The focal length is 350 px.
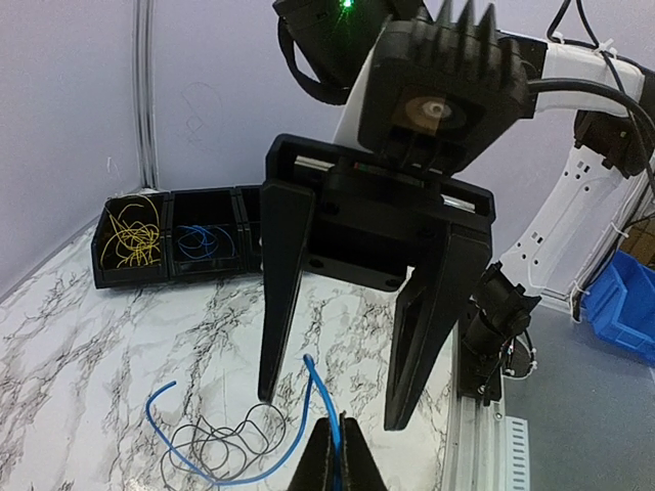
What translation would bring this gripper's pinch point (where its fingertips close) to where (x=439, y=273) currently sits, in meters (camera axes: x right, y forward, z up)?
(0.038, 0.030, 0.045)

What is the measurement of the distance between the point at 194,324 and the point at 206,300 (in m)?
0.049

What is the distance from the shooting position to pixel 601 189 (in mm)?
308

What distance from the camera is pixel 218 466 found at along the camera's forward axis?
1.007 feet

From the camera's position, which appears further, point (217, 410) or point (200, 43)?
point (200, 43)

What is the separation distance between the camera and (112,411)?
1.063 ft

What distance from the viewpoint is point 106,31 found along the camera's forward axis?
468 mm

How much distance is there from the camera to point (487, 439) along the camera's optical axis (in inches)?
14.76

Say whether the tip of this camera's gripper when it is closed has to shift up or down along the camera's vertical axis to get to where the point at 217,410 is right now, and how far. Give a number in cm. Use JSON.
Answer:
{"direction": "down", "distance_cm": 13.2}

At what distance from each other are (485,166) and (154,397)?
2.058ft

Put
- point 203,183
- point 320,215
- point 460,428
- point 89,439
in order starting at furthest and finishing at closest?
point 203,183 > point 460,428 > point 89,439 > point 320,215

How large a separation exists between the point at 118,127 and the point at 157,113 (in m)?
0.097

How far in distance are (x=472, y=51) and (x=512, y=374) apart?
1.727 ft

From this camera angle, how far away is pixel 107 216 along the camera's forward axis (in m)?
0.493

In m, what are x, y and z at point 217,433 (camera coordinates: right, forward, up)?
(-0.131, 0.339, -0.204)

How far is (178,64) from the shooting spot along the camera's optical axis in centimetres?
58.7

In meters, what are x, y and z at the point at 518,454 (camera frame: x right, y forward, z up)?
(0.243, 0.358, -0.267)

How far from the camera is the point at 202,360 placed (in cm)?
41.1

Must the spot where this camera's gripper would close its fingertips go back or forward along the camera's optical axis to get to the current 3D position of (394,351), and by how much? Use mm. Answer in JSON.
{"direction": "forward", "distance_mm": 58}

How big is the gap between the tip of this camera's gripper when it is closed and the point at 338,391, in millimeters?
340

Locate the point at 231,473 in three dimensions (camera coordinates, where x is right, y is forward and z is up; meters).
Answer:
(-0.109, 0.305, -0.234)

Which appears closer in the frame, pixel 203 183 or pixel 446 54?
pixel 446 54

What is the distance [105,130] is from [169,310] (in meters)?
0.421

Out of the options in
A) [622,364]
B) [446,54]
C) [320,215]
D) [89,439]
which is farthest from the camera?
[622,364]

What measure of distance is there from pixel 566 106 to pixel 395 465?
0.398m

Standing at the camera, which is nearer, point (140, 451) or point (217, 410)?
point (140, 451)

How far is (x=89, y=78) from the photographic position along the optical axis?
1.576ft
